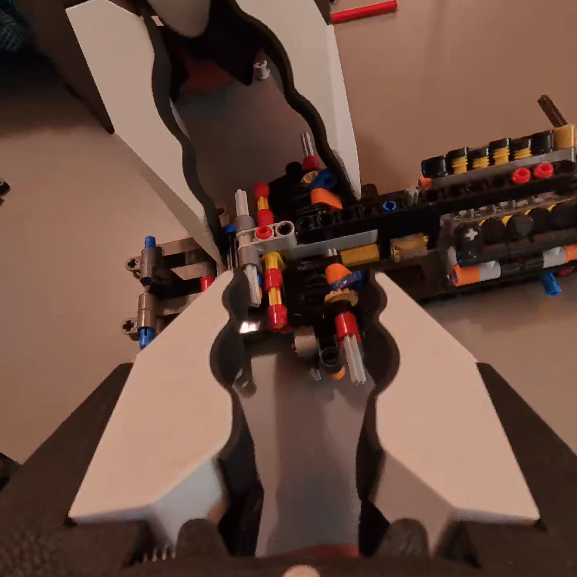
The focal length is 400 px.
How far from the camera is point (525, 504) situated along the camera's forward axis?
0.195 ft

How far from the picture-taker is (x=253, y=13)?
0.491 ft

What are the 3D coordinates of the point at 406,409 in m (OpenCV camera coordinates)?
(0.024, 0.025, 0.078)

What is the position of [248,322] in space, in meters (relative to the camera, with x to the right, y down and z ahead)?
(-0.015, 0.015, 0.161)

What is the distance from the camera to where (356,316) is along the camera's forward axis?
0.146 metres

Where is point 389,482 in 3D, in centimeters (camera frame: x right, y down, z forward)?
(1.8, 3.4, 6.7)

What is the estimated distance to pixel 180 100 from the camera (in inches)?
9.93

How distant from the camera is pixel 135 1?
16.7 centimetres

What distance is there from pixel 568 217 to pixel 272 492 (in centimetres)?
14.4

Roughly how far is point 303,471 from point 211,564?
0.102m

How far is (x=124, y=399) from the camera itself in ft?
0.266

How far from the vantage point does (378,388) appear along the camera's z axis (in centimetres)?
9.7

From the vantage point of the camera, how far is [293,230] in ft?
0.500

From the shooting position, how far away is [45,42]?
149 mm
